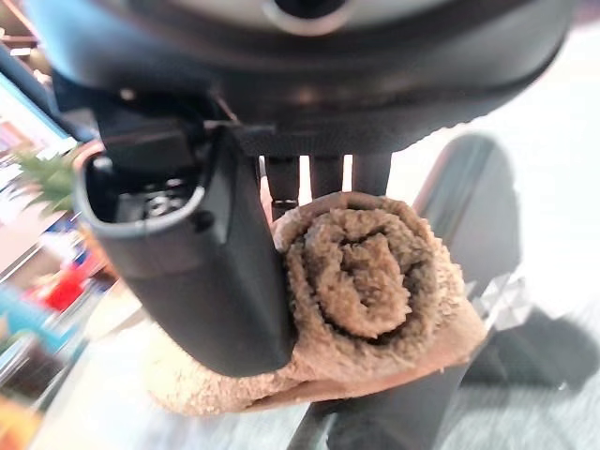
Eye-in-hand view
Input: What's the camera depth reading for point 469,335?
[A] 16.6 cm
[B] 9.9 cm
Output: B
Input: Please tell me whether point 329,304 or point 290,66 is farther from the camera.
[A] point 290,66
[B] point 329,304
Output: B
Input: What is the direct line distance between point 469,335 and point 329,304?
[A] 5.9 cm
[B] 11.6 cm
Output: A
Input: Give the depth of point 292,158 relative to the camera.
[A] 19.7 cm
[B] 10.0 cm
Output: B
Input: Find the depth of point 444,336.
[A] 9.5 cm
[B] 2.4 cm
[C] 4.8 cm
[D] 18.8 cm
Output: A
